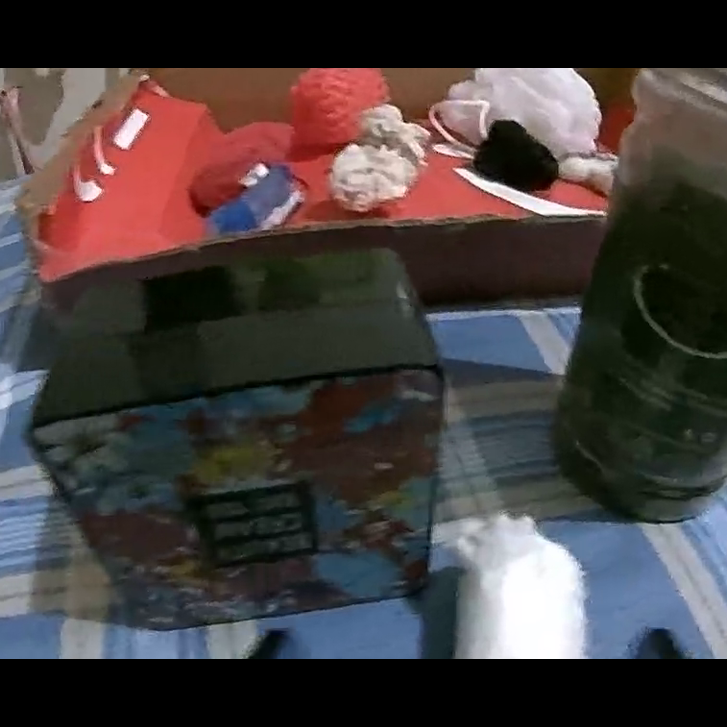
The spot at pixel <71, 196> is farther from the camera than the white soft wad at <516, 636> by 113 millimeters.
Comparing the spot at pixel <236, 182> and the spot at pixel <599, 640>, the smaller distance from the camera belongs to the spot at pixel <599, 640>.
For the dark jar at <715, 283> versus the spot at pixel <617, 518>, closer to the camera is the dark jar at <715, 283>.
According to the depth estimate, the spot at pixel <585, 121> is 337 millimeters from the camera.
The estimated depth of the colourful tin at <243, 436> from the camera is 91 millimeters.
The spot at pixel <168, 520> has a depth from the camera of 100 millimeters.
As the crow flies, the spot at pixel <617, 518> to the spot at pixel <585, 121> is 287 millimeters.
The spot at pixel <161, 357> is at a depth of 93 millimeters.
